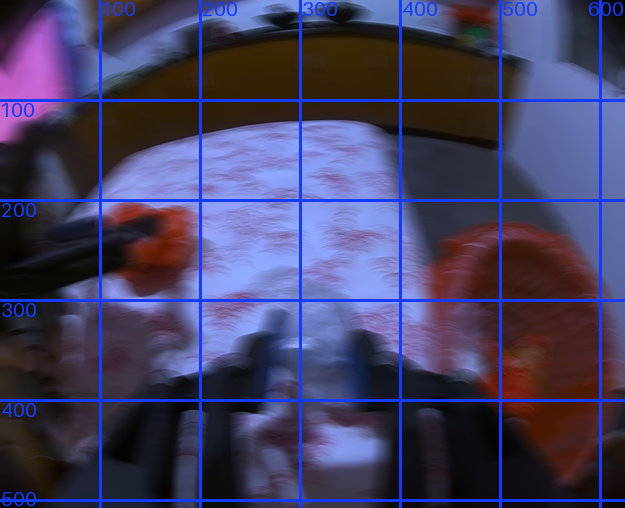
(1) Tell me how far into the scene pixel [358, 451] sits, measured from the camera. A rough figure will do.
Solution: I'd estimate 0.10m.
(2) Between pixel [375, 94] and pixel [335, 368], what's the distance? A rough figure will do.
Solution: I'd say 1.64m.
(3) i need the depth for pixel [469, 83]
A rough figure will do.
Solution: It's about 1.05m away.
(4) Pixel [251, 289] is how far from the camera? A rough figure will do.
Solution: About 0.18m from the camera.
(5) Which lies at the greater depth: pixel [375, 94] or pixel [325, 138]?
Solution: Pixel [375, 94], by depth.
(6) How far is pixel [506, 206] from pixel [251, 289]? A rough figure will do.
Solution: Best guess: 1.40m.
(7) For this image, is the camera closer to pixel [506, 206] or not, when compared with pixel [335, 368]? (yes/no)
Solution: No
